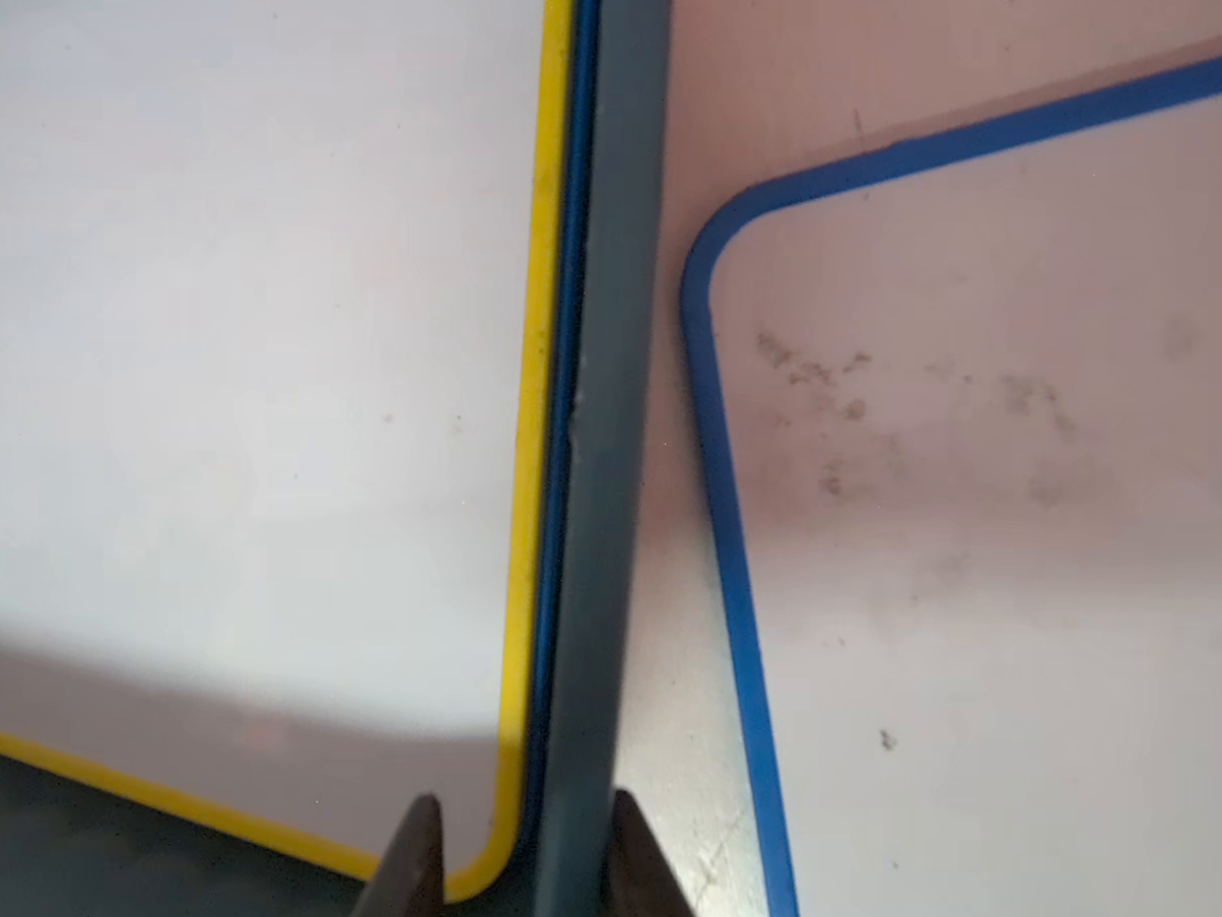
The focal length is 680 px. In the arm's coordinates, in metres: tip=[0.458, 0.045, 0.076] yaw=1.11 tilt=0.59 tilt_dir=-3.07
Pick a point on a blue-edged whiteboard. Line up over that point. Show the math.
Blue-edged whiteboard: pixel (1116, 350)
Where the gripper would land: (623, 688)
Gap right in the picture ≈ 0.094 m
Gap up in the picture ≈ 0.068 m
Picture right, in the arm's axes = (cos(yaw), sin(yaw)) = (cos(1.11), sin(1.11)) = (0.445, 0.896)
Picture up, in the arm's axes = (-sin(yaw), cos(yaw)) = (-0.896, 0.445)
Move = gap right * picture right + gap up * picture up = 0.094 * (0.445, 0.896) + 0.068 * (-0.896, 0.445) = (-0.019, 0.114) m
Goal = tip + move = (0.458, 0.045) + (-0.019, 0.114) = (0.439, 0.159) m
Length of the move = sqrt((-0.019)^2 + 0.114^2) = 0.116 m
Lined up before moving (within 0.02 m)? 0.116 >= 0.02, so no
